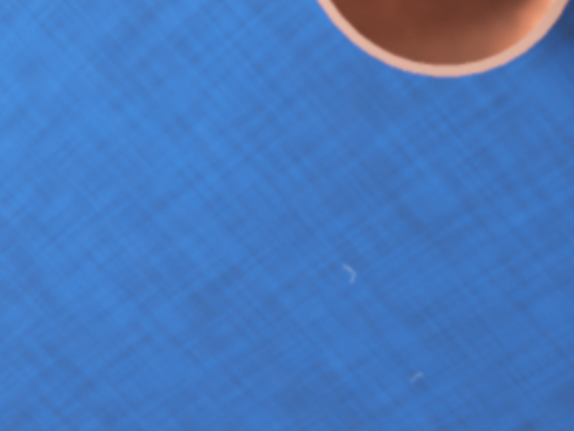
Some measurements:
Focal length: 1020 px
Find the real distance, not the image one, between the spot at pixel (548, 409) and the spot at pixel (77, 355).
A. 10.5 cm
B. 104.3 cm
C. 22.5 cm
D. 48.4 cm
C
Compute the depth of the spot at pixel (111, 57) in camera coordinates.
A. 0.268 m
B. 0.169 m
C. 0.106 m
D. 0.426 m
D
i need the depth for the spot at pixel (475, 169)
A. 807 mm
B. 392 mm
B
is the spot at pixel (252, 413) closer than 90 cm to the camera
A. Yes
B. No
A
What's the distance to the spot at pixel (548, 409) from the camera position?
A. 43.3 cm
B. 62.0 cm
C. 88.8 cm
A
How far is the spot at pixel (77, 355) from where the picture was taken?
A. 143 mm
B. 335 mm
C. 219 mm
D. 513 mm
D
